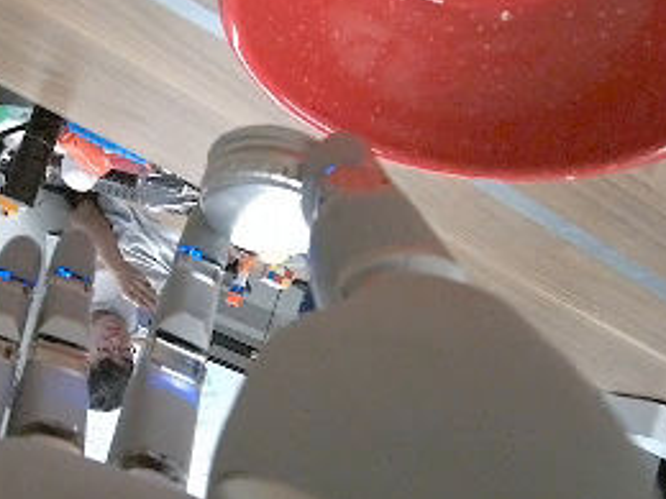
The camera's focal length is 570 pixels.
Question: the depth at the point at (616, 328)?
Options: 100 centimeters | 161 centimeters | 62 centimeters
Answer: 62 centimeters

Question: the depth at the point at (580, 8)?
Options: 14 centimeters | 26 centimeters | 91 centimeters | 48 centimeters
Answer: 26 centimeters

Question: the depth at the point at (70, 170)?
Options: 95 centimeters | 183 centimeters
Answer: 95 centimeters

Question: the depth at the point at (467, 257)?
Options: 56 centimeters | 87 centimeters | 36 centimeters
Answer: 56 centimeters

Question: the depth at the point at (277, 42)?
Options: 40 centimeters | 25 centimeters | 63 centimeters | 101 centimeters
Answer: 25 centimeters

Question: the depth at the point at (493, 213)?
Options: 77 centimeters | 46 centimeters
Answer: 46 centimeters

Question: Report the depth value at the point at (564, 221).
Options: 14 centimeters | 44 centimeters | 25 centimeters | 78 centimeters
Answer: 44 centimeters

